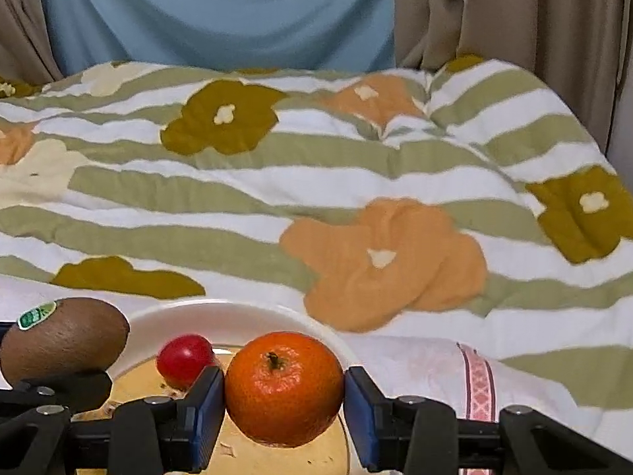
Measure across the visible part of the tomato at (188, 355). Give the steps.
True size ≈ 3.6 cm
Edges: (163, 378), (207, 339)
Size in pixels = √((207 - 163)² + (378 - 339)²) = 59 px
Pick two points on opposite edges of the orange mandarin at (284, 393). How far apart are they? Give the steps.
True size ≈ 3.2 cm
Edges: (284, 332), (284, 446)
Size in pixels = 446 - 332 = 114 px
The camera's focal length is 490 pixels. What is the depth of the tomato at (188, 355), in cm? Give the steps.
Depth = focal length × true size / size in pixels = 490 × 3.6 / 59 = 29.9 cm
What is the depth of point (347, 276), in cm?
62.5
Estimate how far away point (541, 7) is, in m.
0.973
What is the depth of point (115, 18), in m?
1.402
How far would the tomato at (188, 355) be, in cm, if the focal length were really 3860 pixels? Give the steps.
Depth = focal length × true size / size in pixels = 3860 × 3.6 / 59 = 235.5 cm
